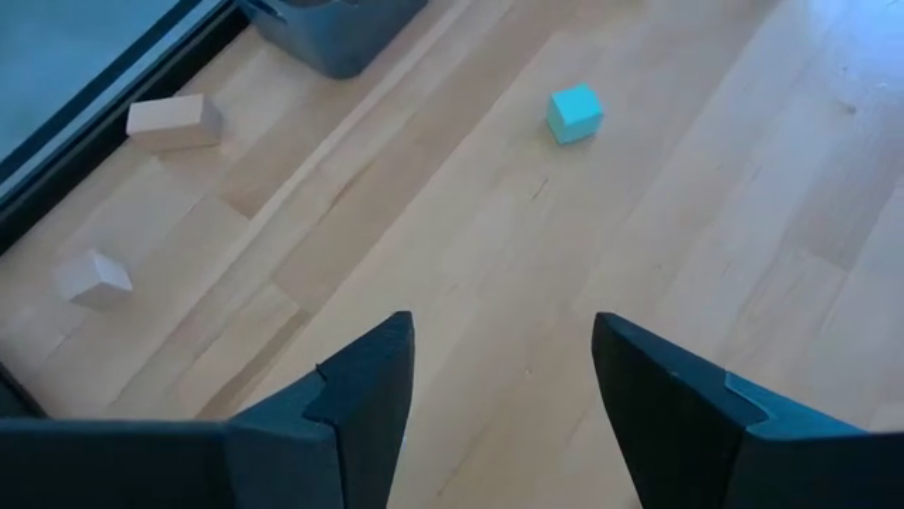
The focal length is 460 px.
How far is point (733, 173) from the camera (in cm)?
35.0
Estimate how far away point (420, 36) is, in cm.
41.0
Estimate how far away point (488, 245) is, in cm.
34.0
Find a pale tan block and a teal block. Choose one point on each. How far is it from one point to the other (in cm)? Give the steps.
Pale tan block: pixel (177, 122), depth ≈ 35.9 cm
Teal block: pixel (575, 108), depth ≈ 34.3 cm
Offset in the image plane ≈ 31.1 cm
Depth offset = 35.9 − 34.3 = 1.6 cm
Total distance = √(offset in the image plane² + depth offset²) = √(31.1² + 1.6²) = 31.1 cm
